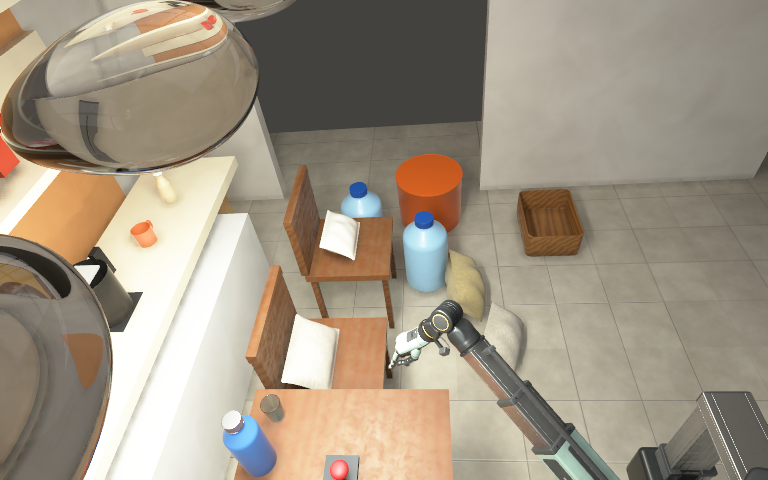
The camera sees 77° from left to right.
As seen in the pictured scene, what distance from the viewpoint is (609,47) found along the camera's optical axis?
2822 mm

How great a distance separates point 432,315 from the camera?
1.28 m

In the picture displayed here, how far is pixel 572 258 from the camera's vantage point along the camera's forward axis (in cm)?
308.3

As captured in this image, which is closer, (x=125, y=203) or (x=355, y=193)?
(x=125, y=203)

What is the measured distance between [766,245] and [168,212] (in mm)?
3483

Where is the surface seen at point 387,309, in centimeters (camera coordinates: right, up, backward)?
(2.0, -38.8, -271.6)

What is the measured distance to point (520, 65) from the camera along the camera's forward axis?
292.6 centimetres

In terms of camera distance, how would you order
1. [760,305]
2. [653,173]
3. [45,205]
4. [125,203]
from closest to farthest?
[45,205]
[125,203]
[760,305]
[653,173]

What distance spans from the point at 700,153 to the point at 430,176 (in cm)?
185.5

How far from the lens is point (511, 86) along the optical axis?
302.6 centimetres

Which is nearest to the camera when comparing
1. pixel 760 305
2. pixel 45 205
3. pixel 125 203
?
pixel 45 205

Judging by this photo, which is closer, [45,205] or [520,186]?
[45,205]

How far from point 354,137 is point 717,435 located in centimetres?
361.1

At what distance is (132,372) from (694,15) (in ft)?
10.71

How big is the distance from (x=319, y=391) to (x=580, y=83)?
7.915 feet

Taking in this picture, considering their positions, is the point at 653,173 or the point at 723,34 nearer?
the point at 723,34

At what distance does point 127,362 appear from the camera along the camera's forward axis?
180.8 cm

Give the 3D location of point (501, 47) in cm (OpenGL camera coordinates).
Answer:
(68.9, 112.9, -285.4)

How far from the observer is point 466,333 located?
1.25 m

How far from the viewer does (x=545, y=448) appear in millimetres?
1203

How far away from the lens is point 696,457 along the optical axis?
1.26 m

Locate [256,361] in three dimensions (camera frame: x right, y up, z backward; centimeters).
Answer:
(-46.8, -44.6, -178.4)

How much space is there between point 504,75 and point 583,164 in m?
0.93
